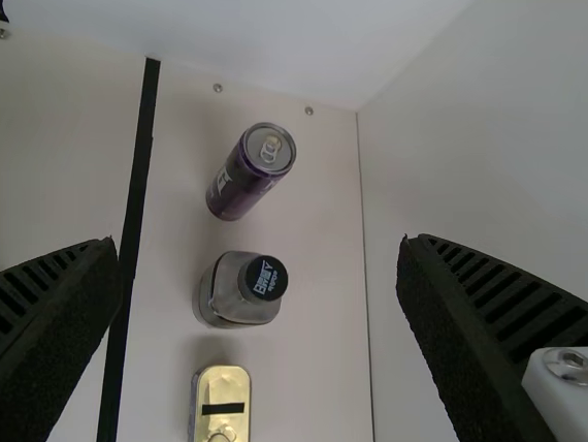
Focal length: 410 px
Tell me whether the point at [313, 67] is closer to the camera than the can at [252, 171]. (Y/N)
N.
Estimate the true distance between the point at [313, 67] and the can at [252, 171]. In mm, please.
249
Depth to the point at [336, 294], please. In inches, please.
21.4
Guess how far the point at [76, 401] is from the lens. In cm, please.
38.9
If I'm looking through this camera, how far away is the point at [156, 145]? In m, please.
0.500
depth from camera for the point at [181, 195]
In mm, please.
494
